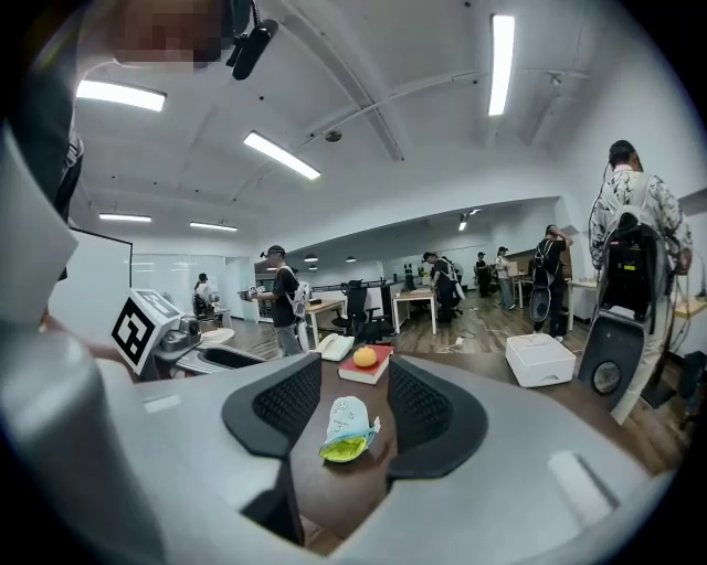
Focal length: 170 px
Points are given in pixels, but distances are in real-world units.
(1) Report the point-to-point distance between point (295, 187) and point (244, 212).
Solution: It comes to 1.94m.
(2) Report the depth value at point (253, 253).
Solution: 5.17m from the camera.
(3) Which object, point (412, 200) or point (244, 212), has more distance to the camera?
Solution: Point (244, 212), by depth.
